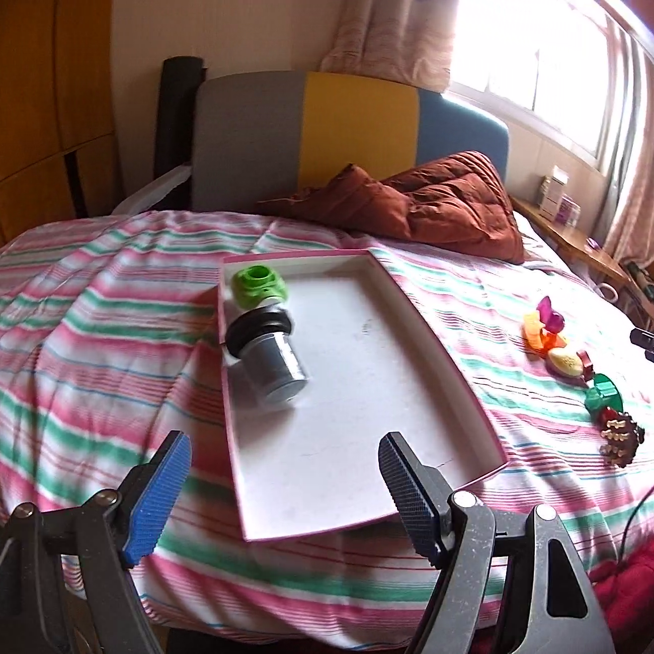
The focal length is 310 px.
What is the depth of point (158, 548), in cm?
15.8
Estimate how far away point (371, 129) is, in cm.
76.9
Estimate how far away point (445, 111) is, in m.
0.685
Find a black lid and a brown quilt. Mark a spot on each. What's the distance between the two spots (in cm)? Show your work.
Black lid: pixel (270, 319), depth ≈ 23.4 cm
Brown quilt: pixel (452, 202), depth ≈ 46.8 cm
Offset across the image ≈ 41.4 cm
Depth offset = 46.8 − 23.4 = 23.4 cm
Straight-line distance = √(offset across the image² + depth offset²) = √(41.4² + 23.4²) = 47.6 cm
